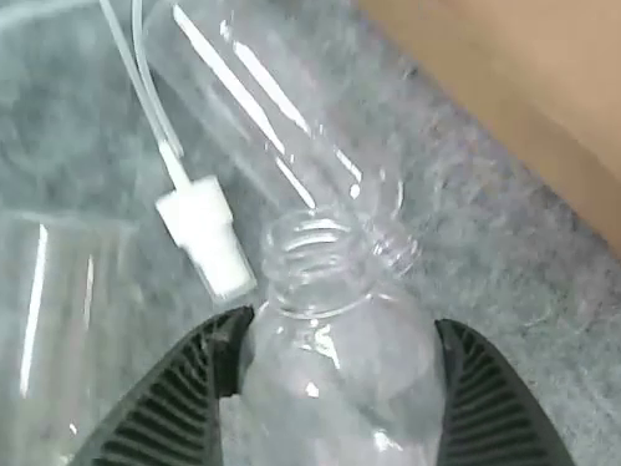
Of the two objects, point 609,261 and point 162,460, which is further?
point 609,261

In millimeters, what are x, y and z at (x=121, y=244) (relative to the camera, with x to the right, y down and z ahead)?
(-76, 5, 231)

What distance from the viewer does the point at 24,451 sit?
0.23 meters

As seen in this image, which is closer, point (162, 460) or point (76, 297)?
point (162, 460)

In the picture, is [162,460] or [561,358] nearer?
[162,460]

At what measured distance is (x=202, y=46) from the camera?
235mm

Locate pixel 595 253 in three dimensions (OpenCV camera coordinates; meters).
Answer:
(0.114, 0.008, 0.222)

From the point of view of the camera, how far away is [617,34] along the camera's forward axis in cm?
22.4

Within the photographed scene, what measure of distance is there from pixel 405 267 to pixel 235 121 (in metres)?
0.09

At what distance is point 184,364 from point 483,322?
0.15 metres

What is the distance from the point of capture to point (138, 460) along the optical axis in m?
0.09

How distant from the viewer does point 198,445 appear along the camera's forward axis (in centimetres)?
9.3

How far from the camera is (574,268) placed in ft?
0.73

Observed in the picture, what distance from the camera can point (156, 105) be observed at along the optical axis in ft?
0.77

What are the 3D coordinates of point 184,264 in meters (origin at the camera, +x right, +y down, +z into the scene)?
(-0.050, 0.013, 0.229)

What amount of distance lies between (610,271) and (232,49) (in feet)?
0.58

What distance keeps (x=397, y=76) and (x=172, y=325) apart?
13.5 centimetres

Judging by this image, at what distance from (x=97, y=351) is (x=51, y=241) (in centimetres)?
4.8

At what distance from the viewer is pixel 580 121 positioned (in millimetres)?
225

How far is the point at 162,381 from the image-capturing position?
107 millimetres

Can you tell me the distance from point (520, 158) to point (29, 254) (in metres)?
0.20
